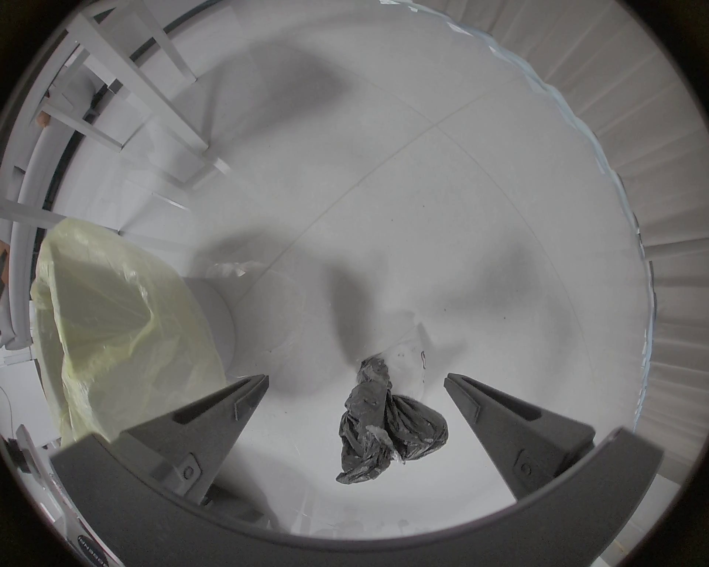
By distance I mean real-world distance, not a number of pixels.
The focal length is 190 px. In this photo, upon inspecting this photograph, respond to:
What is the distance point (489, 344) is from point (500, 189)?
0.921 ft

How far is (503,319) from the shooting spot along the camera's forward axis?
0.904 feet

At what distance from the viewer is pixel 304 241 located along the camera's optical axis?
274 millimetres

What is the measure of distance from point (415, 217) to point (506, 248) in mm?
176

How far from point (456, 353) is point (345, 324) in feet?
0.60

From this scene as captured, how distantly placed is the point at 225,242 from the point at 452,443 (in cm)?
54.7

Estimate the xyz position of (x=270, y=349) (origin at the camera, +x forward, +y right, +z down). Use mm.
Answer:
(273, -131, 100)

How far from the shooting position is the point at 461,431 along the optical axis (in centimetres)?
27.5

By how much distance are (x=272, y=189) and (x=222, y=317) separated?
22.1 cm

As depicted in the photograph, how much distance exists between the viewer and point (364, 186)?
274 mm

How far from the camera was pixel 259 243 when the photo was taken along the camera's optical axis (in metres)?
0.27

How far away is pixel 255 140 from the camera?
0.27 metres

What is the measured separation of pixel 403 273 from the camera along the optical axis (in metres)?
0.27

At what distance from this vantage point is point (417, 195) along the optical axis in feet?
0.90

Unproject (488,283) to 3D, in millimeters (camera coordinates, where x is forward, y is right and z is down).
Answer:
(275, 221, -1)

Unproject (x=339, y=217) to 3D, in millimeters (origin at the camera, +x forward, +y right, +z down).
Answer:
(274, -22, -99)

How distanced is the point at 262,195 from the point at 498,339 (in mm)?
464
